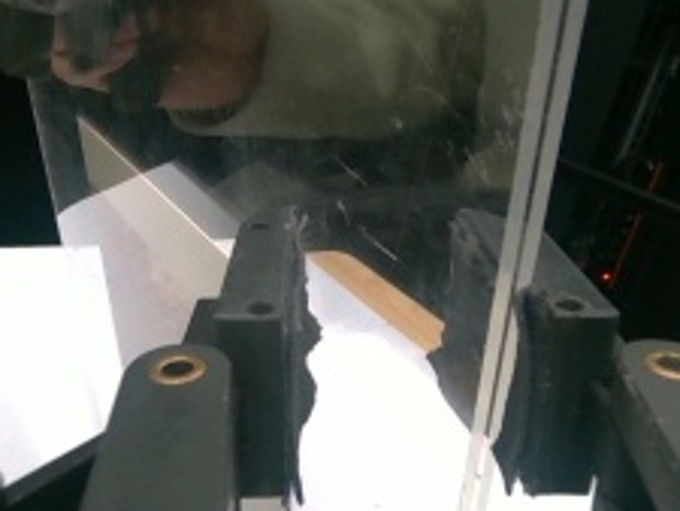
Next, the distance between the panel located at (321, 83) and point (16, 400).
38.6 cm

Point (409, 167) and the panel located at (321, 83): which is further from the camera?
the panel located at (321, 83)

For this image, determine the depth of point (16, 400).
41.6 cm

